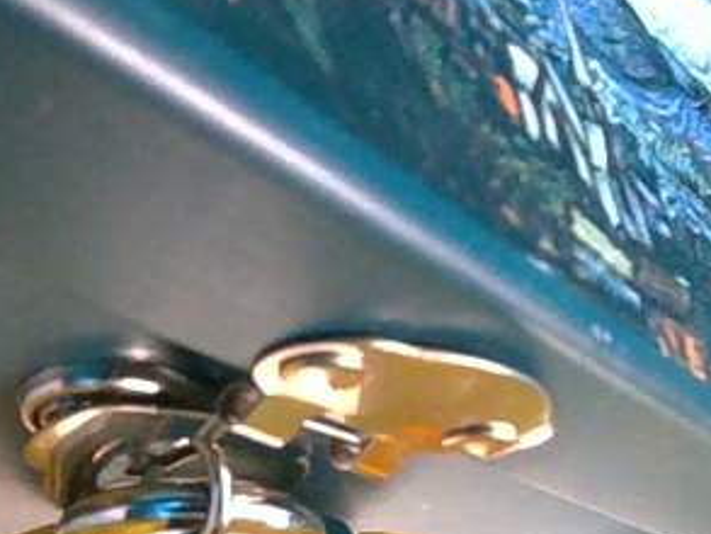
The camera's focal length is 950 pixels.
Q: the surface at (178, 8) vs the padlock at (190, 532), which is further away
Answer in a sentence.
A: The padlock at (190, 532), it's more distant.
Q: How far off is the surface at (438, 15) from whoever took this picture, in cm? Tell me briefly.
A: Around 6.6 cm.
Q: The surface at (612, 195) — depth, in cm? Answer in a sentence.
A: That's 8.0 cm.
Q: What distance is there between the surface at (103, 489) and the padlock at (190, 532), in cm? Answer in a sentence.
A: They're about 0.8 cm apart.
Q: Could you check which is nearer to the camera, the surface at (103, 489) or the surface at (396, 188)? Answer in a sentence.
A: The surface at (396, 188) is nearer.
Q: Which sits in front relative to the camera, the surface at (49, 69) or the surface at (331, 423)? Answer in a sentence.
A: That's the surface at (49, 69).
